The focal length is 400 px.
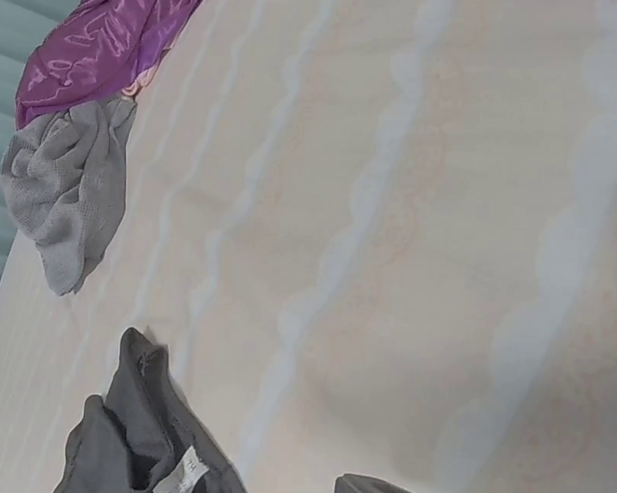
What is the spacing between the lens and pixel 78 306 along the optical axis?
35.7 centimetres

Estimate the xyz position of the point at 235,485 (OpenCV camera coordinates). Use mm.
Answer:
(-25, 103, 155)

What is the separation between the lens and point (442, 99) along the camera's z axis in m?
0.152

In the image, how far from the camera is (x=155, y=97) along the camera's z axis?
0.381m

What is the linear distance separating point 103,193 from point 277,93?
21.1 cm

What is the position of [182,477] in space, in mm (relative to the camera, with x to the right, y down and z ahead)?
(-54, 112, 167)

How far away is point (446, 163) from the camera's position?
0.144 m

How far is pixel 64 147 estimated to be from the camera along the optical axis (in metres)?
0.352

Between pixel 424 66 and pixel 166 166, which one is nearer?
pixel 424 66

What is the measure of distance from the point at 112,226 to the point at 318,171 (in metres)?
0.237

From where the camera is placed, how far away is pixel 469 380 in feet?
0.377

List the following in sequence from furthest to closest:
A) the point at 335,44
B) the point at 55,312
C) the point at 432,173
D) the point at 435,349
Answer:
the point at 55,312, the point at 335,44, the point at 432,173, the point at 435,349

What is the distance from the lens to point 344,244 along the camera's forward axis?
0.163 meters

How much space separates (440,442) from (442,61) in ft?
0.436

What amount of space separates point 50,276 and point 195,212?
250 mm

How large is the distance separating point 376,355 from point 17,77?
5.345ft

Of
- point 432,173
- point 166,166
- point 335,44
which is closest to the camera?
point 432,173

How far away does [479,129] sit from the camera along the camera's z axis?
139mm

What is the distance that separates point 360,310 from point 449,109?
79 mm

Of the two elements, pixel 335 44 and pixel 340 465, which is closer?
pixel 340 465

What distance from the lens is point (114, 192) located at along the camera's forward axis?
13.71 inches

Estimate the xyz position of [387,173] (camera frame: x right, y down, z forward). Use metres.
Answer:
(0.031, -0.028, 0.160)

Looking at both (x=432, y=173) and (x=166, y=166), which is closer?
(x=432, y=173)
